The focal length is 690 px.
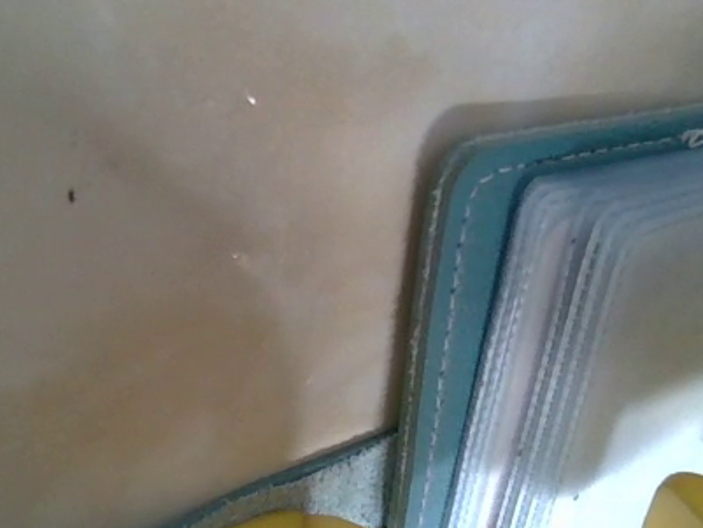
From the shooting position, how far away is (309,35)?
0.06 meters

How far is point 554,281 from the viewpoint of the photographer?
8.4 cm

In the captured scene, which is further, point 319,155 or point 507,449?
point 507,449

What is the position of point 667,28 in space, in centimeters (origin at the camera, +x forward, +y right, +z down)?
(8.8, 3.8, -2.9)

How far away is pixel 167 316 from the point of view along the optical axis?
2.65 inches

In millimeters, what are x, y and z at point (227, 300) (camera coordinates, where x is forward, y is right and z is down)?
(70, -13, 4)

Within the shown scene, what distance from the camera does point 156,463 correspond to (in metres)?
0.07

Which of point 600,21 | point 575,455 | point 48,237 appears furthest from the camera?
point 575,455

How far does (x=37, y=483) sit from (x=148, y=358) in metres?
0.02

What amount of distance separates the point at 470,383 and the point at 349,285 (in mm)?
23

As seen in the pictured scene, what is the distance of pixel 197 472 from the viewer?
0.259 feet

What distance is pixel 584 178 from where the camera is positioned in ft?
0.27

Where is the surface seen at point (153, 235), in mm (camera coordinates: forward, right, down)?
(63, -18, -3)

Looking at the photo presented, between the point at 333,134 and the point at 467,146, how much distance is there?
0.02 meters

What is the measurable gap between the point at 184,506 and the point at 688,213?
7.2 cm

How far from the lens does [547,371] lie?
91mm

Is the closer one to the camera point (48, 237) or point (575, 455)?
point (48, 237)

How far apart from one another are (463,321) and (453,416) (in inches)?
0.57

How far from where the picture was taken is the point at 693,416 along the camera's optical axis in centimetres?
12.1

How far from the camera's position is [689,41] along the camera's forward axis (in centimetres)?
9.2

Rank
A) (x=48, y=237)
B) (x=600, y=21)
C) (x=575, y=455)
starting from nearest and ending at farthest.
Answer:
(x=48, y=237), (x=600, y=21), (x=575, y=455)

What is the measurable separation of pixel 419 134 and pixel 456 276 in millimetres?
17

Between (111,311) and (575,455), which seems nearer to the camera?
(111,311)
